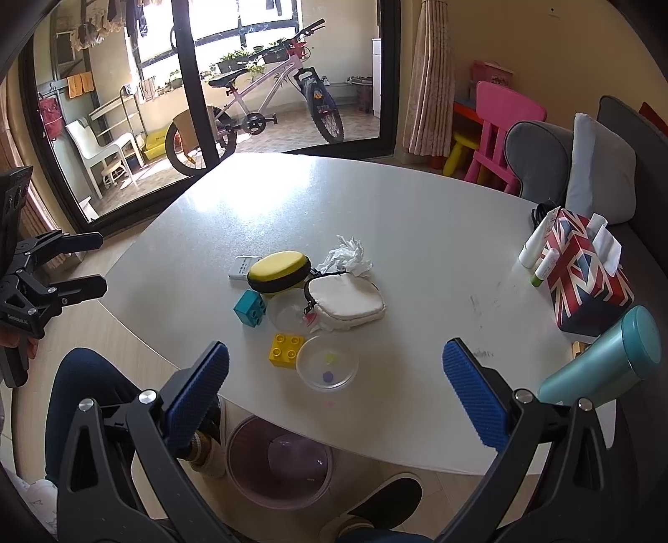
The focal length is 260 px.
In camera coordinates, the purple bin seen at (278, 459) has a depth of 51.2 centimetres.
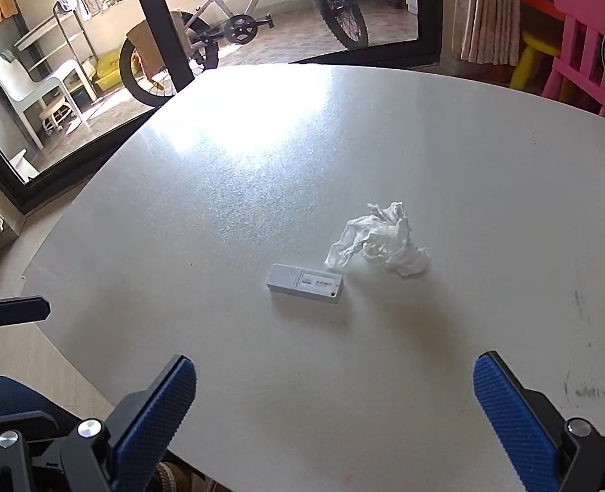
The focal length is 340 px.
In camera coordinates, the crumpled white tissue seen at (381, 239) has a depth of 24.0 centimetres.
